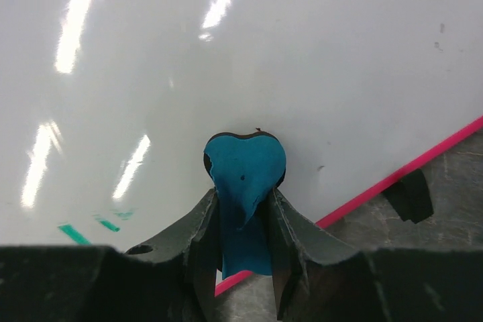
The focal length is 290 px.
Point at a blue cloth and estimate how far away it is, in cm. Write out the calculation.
Location: (249, 159)
Edges: (244, 139), (253, 272)
Size in pixels = sqrt((253 - 244)^2 + (272 - 139)^2) = 133 px
Physical size: about 6.1 cm
Depth = focal length * physical size / size in pixels = 290 * 6.1 / 133 = 13.3 cm
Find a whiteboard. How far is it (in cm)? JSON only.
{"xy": [109, 82], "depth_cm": 15.2}
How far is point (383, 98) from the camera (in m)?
0.156
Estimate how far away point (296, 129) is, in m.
0.158
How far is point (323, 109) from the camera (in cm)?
15.5
